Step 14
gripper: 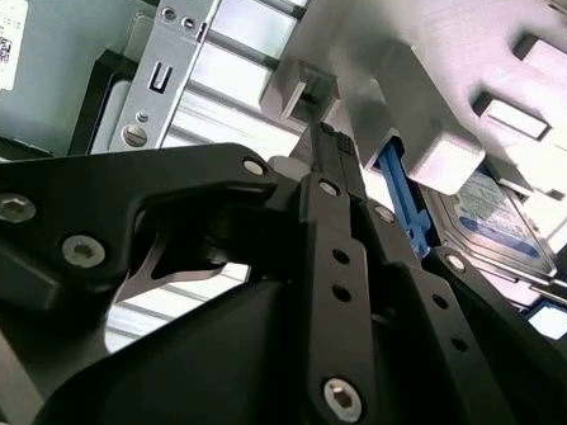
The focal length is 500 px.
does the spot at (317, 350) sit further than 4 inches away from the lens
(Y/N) N
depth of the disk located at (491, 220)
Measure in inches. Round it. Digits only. 12
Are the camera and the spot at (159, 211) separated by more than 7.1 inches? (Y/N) N
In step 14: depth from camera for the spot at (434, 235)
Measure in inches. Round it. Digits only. 10
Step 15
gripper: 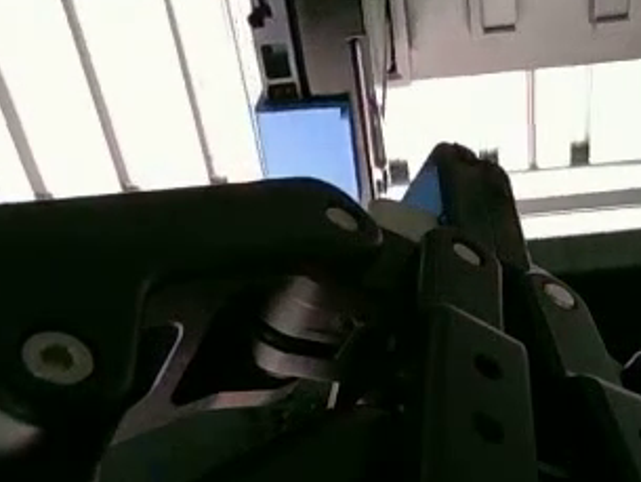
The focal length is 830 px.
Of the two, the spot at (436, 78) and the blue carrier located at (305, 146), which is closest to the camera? blue carrier located at (305, 146)
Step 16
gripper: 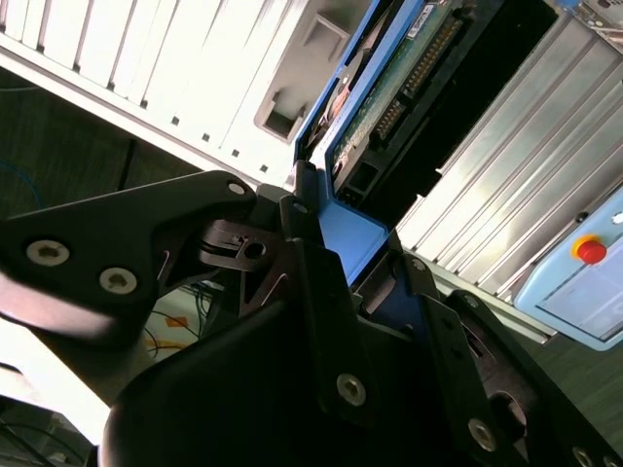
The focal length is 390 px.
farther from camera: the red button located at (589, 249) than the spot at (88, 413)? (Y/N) Y
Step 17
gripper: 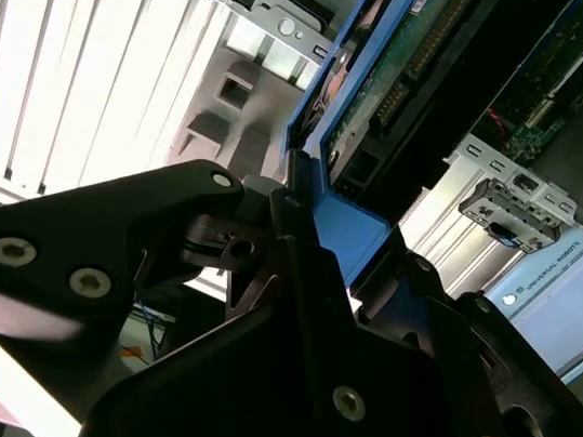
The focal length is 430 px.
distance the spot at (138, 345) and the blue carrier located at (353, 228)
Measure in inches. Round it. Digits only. 65
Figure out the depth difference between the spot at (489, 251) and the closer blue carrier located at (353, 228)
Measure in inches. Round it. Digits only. 16
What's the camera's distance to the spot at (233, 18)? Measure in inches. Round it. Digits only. 17
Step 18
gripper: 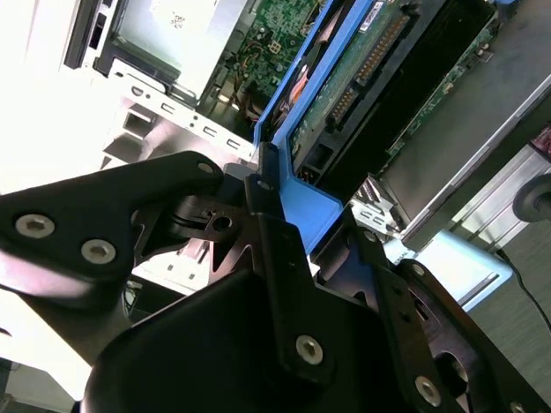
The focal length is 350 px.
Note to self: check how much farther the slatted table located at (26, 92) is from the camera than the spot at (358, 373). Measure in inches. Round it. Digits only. 14
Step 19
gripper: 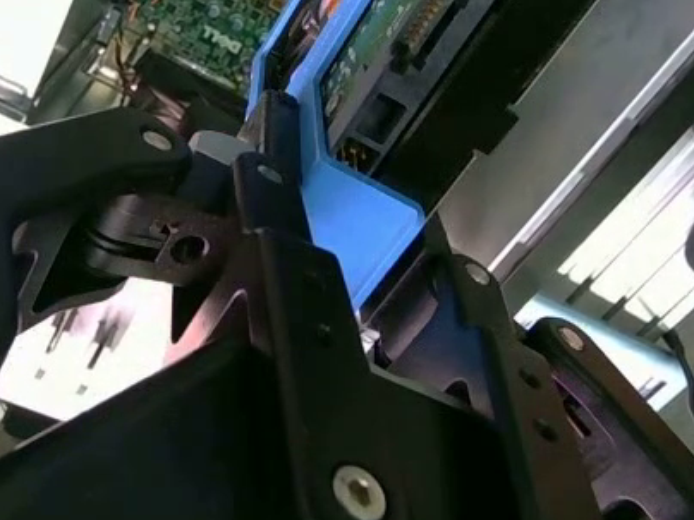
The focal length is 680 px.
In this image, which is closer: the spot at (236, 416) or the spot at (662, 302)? spot at (236, 416)
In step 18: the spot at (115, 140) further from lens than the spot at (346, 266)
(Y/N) Y
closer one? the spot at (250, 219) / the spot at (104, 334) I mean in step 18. spot at (104, 334)
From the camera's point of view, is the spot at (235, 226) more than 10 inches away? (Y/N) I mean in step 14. N
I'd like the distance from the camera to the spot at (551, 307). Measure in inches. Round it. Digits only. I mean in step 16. 22
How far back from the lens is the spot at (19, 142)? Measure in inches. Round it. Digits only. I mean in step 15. 15
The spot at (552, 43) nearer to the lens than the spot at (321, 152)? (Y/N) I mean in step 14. N
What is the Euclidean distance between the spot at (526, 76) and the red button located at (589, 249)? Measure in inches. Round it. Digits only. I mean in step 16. 9
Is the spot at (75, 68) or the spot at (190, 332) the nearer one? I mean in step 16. spot at (75, 68)
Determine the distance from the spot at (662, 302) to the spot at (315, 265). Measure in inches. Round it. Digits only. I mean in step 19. 22
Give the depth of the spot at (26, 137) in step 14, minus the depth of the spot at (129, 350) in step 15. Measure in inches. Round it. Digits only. 5
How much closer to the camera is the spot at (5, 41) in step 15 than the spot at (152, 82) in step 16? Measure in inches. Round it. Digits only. 4
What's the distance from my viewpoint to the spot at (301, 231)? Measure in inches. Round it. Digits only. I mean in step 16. 4
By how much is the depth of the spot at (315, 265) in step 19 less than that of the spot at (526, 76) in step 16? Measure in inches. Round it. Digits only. 13
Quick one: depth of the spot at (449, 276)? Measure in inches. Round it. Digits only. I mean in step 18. 22
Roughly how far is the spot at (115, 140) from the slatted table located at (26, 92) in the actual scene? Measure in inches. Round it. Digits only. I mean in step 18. 5
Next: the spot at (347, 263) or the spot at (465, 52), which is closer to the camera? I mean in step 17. spot at (465, 52)
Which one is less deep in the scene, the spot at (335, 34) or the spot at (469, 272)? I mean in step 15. spot at (469, 272)
